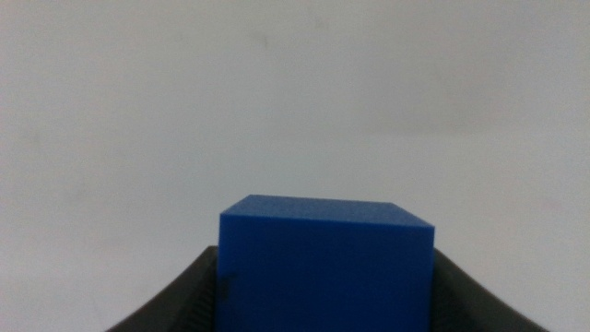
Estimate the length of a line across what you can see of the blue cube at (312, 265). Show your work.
True size ≈ 5.1 cm
Opposite edges: (218, 262), (431, 269)
Size in the image = √((431 − 218)² + (269 − 262)²) = 213 px
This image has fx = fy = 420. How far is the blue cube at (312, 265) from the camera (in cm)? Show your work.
Distance from the camera = focal length × true size / size in the image = 420 × 5.1 / 213 = 10.1 cm
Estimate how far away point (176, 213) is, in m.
0.226
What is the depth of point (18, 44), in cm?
23.2
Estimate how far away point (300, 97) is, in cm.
22.3
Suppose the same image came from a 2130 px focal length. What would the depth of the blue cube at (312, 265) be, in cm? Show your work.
Distance from the camera = focal length × true size / size in the image = 2130 × 5.1 / 213 = 51.0 cm
